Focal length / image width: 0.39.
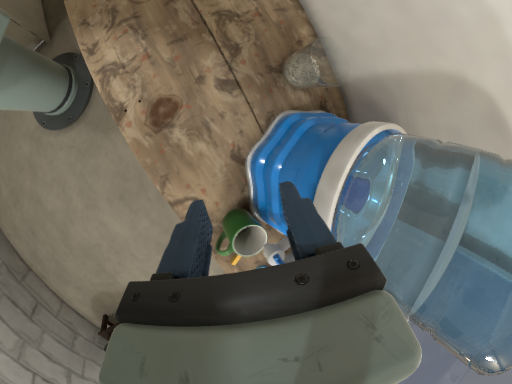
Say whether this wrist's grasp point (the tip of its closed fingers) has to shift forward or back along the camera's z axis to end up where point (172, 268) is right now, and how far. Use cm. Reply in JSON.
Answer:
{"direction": "back", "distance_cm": 6.9}

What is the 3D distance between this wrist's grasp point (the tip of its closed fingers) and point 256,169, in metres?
0.271

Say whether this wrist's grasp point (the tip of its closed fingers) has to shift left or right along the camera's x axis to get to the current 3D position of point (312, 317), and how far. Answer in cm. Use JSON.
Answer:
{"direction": "right", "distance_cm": 2.4}

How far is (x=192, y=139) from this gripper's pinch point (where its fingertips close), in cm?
29.4

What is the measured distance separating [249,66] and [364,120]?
352 millimetres

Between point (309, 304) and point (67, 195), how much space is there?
145.9cm

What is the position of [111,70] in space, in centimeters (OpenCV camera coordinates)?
(-29.3, -24.6, 27.5)

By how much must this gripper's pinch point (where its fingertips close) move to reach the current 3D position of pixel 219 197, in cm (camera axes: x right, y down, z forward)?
(-7.5, 0.1, 30.0)

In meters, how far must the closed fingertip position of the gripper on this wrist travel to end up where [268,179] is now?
0.247

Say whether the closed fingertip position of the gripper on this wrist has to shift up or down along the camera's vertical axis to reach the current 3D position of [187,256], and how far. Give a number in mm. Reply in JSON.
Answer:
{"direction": "down", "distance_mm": 21}

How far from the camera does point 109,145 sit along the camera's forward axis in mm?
916

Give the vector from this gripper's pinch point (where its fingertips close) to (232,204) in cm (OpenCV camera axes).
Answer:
(-4.7, 1.8, 31.8)

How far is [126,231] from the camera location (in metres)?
1.094

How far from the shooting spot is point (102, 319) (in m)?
1.106

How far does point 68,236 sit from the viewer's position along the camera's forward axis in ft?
3.006

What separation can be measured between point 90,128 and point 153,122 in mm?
926

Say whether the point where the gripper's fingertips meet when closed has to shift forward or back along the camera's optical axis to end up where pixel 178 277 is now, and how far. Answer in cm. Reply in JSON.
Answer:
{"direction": "back", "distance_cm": 7.2}

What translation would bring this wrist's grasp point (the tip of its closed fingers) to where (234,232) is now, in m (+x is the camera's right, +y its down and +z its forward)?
(-0.034, 0.070, 0.240)

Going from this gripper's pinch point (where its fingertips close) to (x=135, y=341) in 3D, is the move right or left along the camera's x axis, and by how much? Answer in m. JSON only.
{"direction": "left", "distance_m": 0.028}

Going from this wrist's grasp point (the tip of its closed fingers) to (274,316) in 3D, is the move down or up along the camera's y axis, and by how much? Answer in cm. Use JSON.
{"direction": "down", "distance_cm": 2.4}
